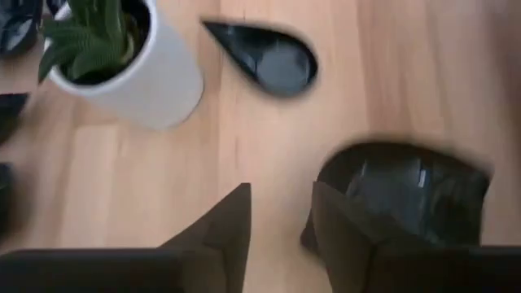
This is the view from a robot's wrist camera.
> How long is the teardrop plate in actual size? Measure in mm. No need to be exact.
Probably 75 mm.
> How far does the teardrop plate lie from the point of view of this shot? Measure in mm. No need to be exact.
Looks like 200 mm.
